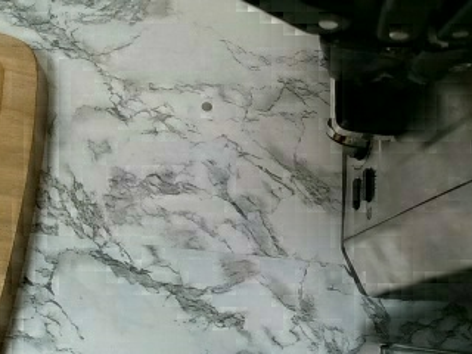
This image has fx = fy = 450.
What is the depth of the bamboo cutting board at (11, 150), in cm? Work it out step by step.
Physical size ≈ 13.9 cm
Edge pixels: (11, 37), (11, 307)
Size in the image = 307 - 37 = 270 px
Distance = focal length * physical size / size in the image = 450 * 13.9 / 270 = 23.2 cm
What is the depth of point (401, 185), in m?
0.185
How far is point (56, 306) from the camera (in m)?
0.225
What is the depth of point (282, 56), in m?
0.297
